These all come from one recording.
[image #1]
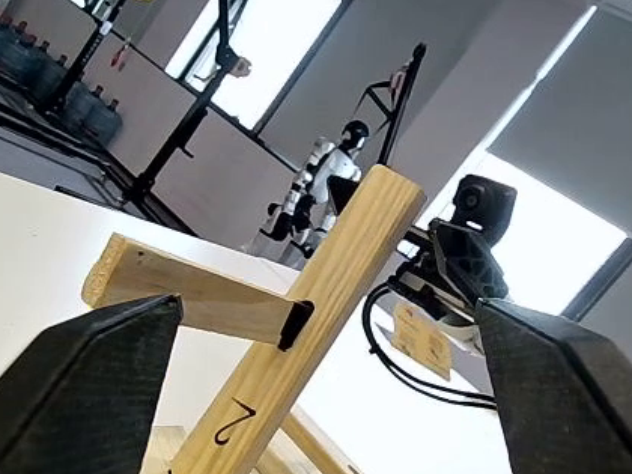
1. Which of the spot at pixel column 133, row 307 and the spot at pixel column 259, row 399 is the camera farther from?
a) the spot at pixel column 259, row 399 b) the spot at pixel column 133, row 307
a
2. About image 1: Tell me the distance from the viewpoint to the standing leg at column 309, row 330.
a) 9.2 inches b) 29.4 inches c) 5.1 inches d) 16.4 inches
a
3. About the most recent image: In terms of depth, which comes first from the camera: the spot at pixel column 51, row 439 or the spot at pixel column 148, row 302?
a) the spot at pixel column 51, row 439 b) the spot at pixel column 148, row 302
a
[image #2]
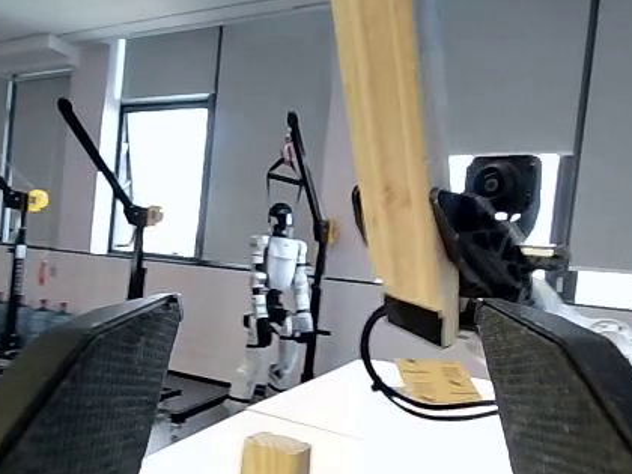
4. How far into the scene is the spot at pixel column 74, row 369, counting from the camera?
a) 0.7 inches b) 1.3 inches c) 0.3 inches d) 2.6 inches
d
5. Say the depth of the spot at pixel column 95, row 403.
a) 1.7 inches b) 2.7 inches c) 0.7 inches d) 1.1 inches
b
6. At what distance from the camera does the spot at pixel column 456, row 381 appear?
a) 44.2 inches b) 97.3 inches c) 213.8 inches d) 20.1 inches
a
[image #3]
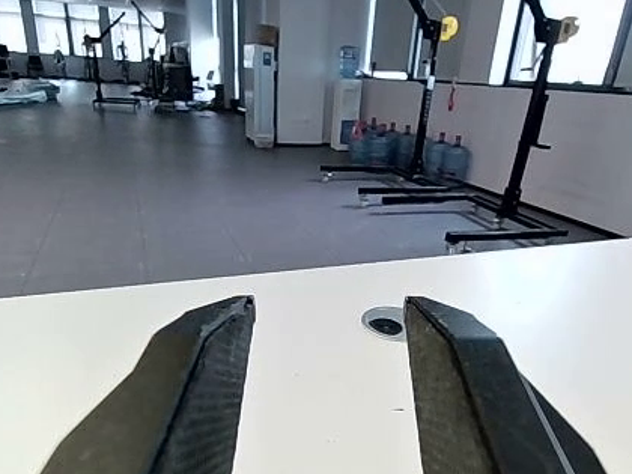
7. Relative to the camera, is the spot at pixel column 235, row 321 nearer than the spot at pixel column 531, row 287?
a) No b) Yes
b
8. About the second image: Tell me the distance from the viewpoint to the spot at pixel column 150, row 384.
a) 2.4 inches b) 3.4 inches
b
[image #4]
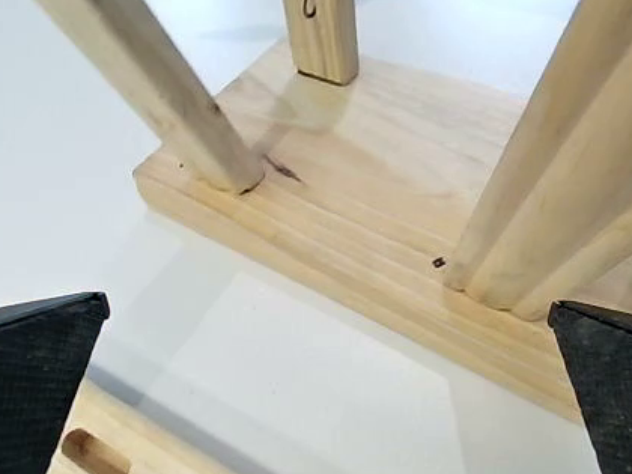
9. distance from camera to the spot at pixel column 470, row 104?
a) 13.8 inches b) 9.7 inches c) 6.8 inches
b
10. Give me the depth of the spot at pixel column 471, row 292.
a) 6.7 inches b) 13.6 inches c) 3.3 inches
a
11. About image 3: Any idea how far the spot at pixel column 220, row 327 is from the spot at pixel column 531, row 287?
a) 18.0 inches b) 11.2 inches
a
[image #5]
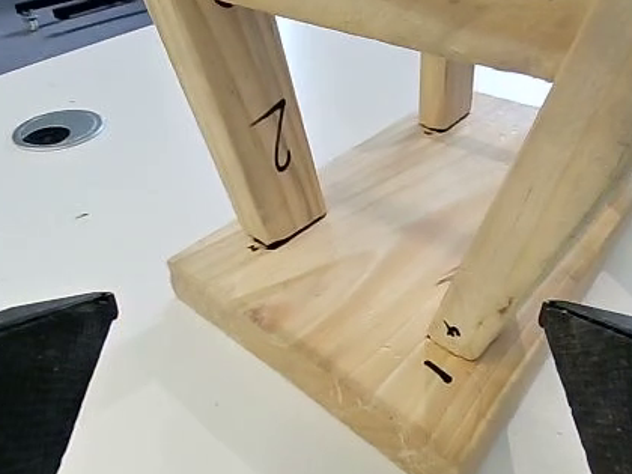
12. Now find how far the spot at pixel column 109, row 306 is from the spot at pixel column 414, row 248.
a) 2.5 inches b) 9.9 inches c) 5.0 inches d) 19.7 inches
c
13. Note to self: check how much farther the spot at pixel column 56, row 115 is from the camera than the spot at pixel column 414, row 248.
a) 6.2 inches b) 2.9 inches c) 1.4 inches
a
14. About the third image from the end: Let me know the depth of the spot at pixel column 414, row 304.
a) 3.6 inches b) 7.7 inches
a
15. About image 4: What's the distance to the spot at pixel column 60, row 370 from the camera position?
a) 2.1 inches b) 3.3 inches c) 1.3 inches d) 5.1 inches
b
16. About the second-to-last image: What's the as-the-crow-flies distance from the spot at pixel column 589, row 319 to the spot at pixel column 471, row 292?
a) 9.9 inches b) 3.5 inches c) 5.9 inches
b
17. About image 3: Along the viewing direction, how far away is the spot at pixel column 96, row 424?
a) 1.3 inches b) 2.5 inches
b
